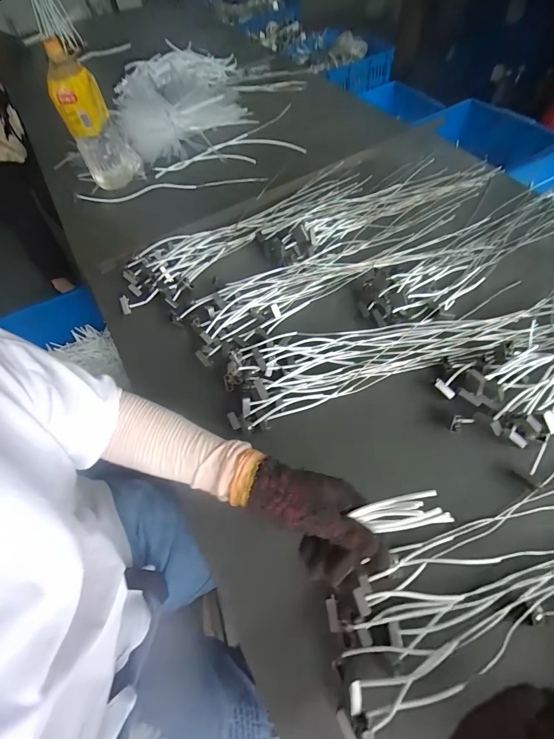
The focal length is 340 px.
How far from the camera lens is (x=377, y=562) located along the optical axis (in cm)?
34.3

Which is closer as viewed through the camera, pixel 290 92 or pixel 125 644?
pixel 125 644

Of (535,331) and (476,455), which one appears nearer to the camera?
(476,455)

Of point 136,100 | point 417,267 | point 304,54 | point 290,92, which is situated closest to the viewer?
point 417,267

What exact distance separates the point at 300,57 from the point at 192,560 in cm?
207.6

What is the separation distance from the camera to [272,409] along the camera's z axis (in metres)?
0.52

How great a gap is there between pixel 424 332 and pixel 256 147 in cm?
73.5

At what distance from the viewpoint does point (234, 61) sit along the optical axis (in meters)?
1.13

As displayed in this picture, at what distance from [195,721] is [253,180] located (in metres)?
1.03

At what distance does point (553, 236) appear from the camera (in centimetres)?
75.1

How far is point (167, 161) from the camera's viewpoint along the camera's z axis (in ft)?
2.96

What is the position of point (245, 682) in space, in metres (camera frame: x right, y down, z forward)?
(-0.042, 0.418, 0.460)

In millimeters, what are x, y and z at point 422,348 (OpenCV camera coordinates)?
(249, -35, 587)

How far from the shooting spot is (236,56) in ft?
3.66

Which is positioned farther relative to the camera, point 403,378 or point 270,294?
point 270,294

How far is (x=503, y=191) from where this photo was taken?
2.775 feet

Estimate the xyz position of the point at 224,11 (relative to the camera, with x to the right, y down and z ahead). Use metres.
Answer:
(-0.208, -1.433, 1.379)

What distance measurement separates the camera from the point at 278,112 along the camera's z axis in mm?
1060

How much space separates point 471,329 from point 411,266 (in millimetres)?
180

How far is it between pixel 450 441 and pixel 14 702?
0.52 m

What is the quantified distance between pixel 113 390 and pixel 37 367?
0.326 ft

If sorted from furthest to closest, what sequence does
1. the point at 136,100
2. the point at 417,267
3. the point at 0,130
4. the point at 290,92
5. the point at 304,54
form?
the point at 304,54 → the point at 290,92 → the point at 0,130 → the point at 136,100 → the point at 417,267

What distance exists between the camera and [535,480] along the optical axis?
471 mm
